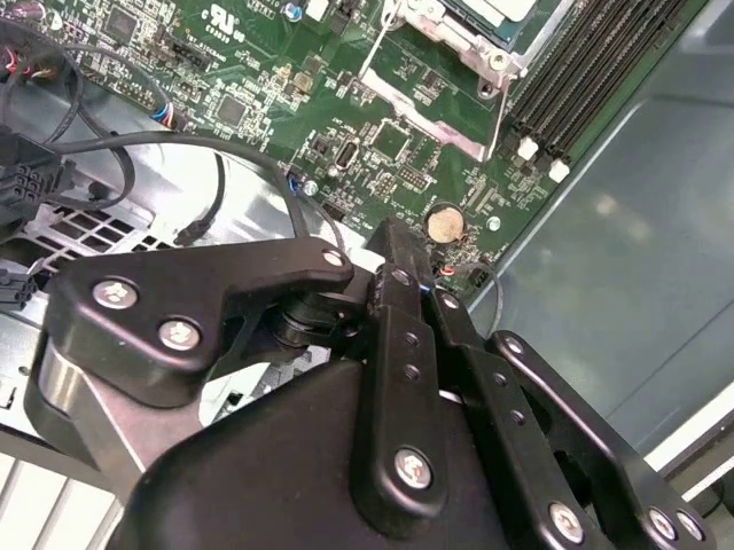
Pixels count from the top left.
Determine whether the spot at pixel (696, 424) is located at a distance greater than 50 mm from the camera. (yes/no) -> yes
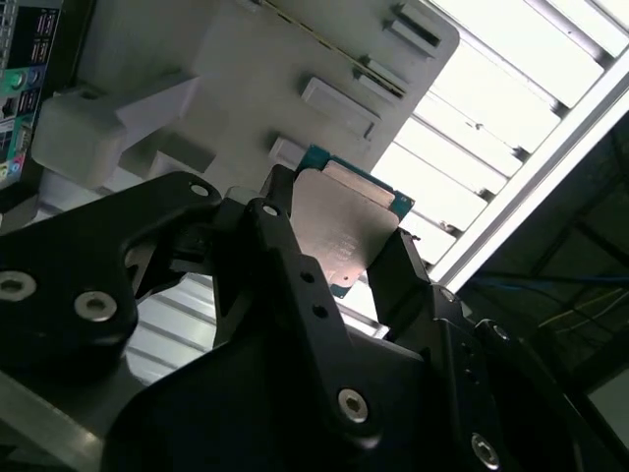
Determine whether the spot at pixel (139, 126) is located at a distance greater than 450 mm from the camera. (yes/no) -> no
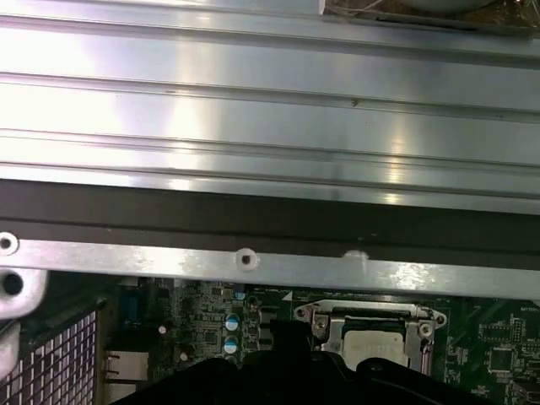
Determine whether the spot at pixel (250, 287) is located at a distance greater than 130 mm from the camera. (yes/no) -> yes
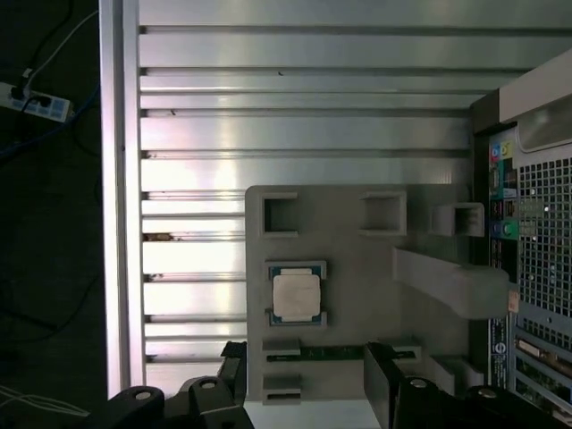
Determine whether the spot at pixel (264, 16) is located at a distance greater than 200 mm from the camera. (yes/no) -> yes
